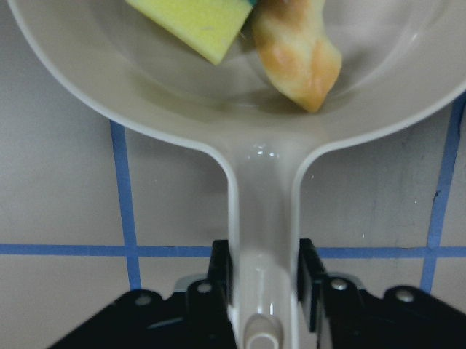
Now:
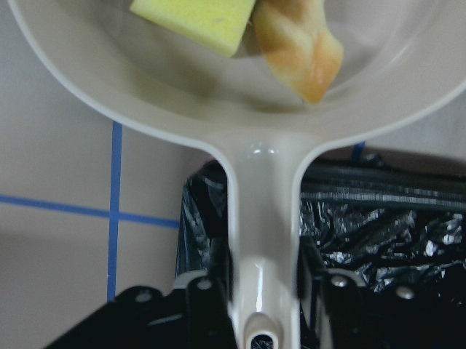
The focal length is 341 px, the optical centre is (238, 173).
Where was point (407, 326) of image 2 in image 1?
on the gripper
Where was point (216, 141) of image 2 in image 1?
moved
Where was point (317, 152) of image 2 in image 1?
moved
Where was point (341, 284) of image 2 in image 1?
on the gripper
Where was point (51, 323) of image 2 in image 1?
out of view
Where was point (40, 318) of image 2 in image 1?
out of view
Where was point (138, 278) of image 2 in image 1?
out of view
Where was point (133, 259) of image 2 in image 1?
out of view
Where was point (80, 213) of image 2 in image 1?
out of view
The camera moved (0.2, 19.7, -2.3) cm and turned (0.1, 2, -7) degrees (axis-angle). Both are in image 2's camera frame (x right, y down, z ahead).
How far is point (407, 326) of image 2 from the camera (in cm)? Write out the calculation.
Same point in image 1: it moves with the camera, so can't triangulate
Estimated depth ≈ 9.8 cm
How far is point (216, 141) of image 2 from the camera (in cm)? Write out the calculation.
Same point in image 1: it moved, so can't triangulate
Estimated depth ≈ 14.3 cm
